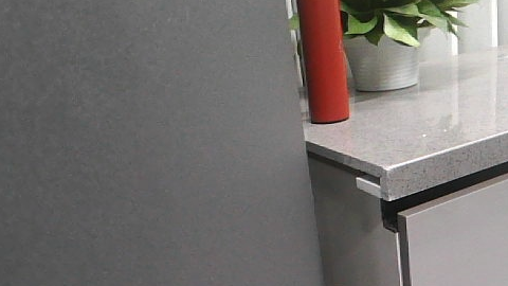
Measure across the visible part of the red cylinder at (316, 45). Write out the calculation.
Real size: about 6.6 cm
Opposite edges: (302, 47), (341, 43)
Apparent size = sqrt((341 - 302)^2 + (47 - 43)^2) = 39 px
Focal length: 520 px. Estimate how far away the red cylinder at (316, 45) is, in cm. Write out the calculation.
Depth = focal length * real size / apparent size = 520 * 6.6 / 39 = 88.0 cm
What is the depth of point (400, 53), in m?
1.063
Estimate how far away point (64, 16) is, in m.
0.329
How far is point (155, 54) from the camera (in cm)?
38.1
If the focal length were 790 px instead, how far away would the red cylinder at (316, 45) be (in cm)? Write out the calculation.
Depth = focal length * real size / apparent size = 790 * 6.6 / 39 = 133.7 cm
